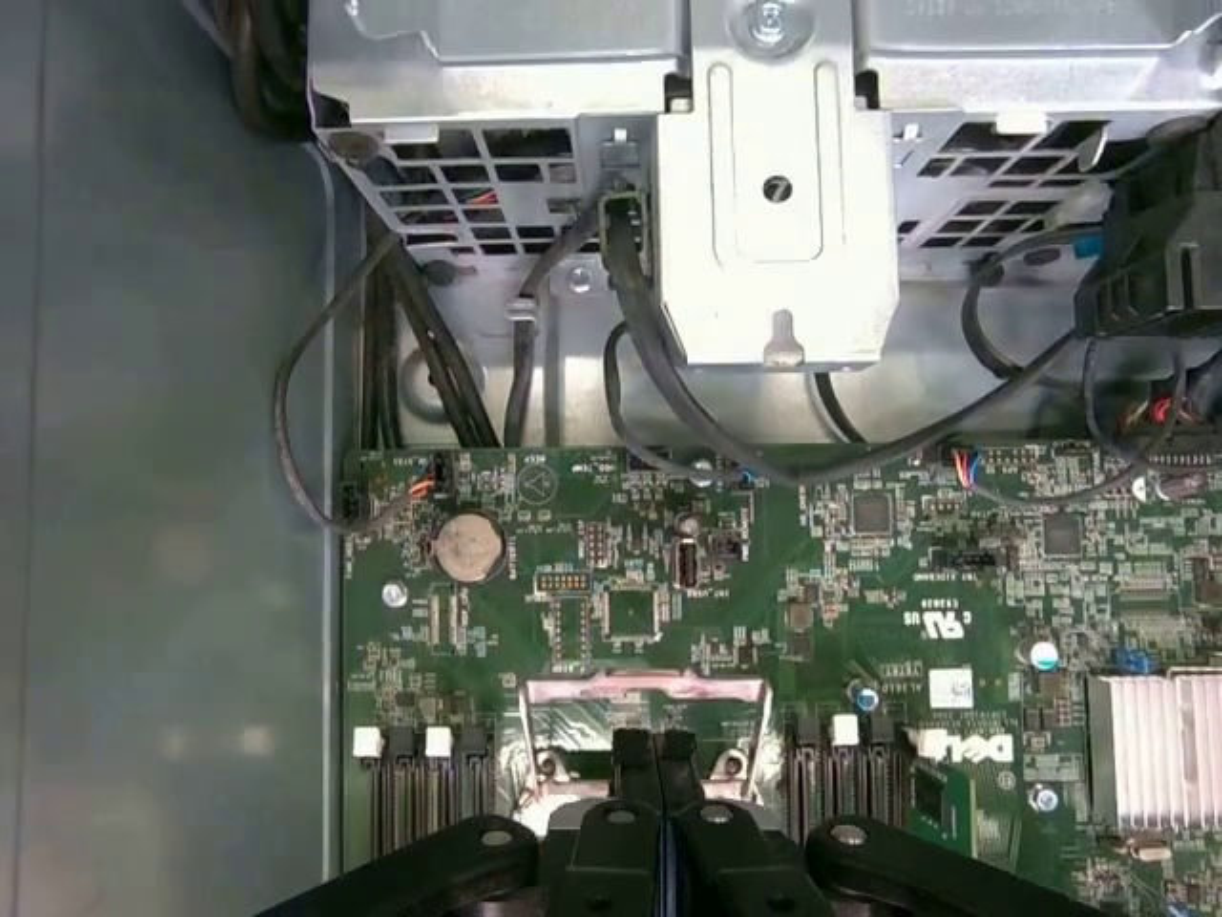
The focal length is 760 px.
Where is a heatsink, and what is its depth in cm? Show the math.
Pixel: (1154, 746)
Edge pixels: (1155, 677), (1155, 830)
Apparent size = 830 - 677 = 153 px
Real size ~ 4.3 cm
Distance = focal length * real size / apparent size = 760 * 4.3 / 153 = 21.4 cm
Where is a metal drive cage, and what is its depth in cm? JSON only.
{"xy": [776, 174], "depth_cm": 15.4}
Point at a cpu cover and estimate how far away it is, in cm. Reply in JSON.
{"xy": [650, 700], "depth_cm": 22.4}
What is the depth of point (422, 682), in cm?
23.0
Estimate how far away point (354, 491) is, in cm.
22.6
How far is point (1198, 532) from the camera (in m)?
0.229
